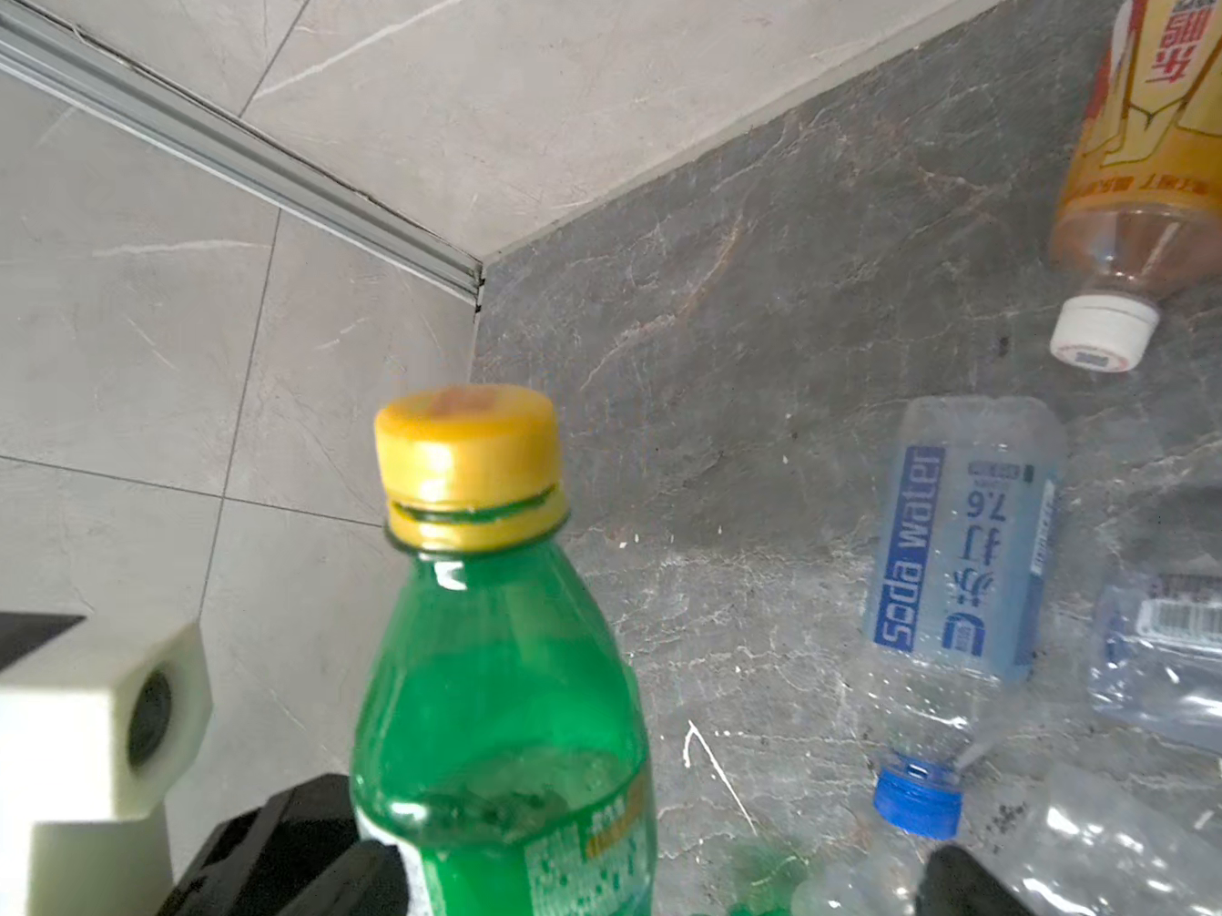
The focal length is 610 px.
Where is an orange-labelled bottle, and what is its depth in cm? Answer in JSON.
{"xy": [1211, 36], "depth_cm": 19.9}
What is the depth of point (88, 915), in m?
0.123
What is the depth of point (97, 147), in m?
0.493
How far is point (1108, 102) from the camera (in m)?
0.221
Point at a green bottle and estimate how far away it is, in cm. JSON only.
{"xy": [531, 773], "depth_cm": 10.7}
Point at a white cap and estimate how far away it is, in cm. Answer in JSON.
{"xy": [1108, 325], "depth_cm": 22.0}
